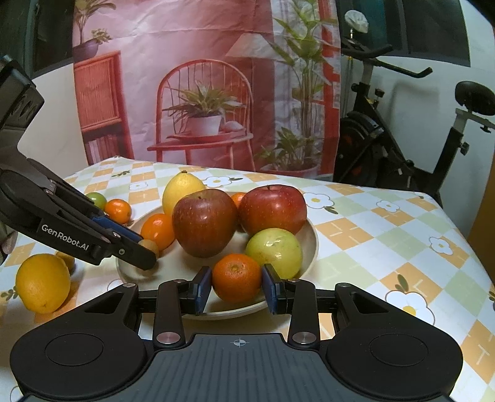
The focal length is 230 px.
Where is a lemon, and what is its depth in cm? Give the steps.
Position in the image: (184, 183)
Endpoints: (162, 204), (196, 177)
Size in pixels = √((196 − 162)² + (204 − 177)²) = 43 px
Physical size ≈ 4.9 cm
Distance from the camera = focal length × physical size / size in pixels = 230 × 4.9 / 43 = 26.2 cm
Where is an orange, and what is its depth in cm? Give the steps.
Position in the image: (236, 275)
Endpoints: (236, 254), (236, 302)
Size in pixels = 302 − 254 = 48 px
Physical size ≈ 3.1 cm
Distance from the camera = focal length × physical size / size in pixels = 230 × 3.1 / 48 = 14.9 cm
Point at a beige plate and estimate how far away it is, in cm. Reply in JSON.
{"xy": [176, 264], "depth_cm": 21.6}
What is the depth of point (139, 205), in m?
0.34
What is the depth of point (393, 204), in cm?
31.3
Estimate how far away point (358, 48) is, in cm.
87.0
